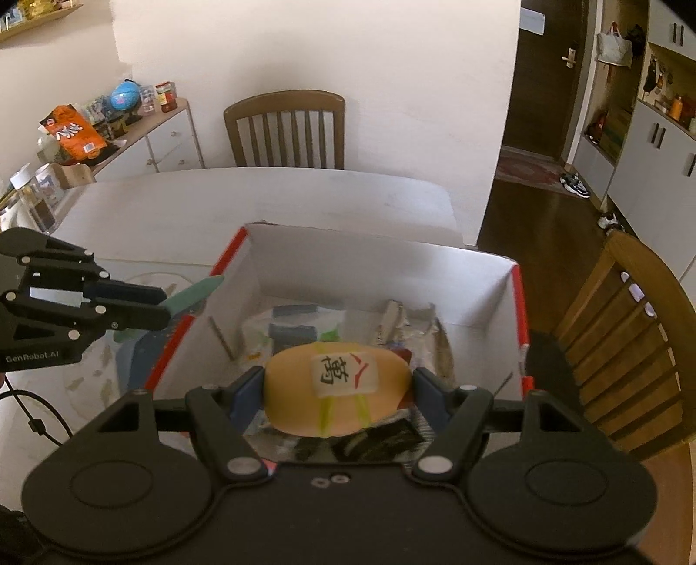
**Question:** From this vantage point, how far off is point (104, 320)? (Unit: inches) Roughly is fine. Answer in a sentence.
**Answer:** The distance between the lens and point (104, 320) is 6 in.

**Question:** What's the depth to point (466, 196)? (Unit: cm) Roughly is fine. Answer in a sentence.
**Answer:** In camera coordinates, point (466, 196) has a depth of 128 cm.

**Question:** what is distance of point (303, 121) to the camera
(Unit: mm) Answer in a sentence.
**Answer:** From where the picture was taken, point (303, 121) is about 1120 mm away.

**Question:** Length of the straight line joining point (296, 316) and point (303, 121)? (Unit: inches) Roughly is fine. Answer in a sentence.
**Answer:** The 3D distance between point (296, 316) and point (303, 121) comes to 42 in.

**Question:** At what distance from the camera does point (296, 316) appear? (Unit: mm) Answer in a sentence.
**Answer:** The distance between the lens and point (296, 316) is 316 mm.

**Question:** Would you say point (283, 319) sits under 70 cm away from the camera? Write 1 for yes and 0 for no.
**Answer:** 1

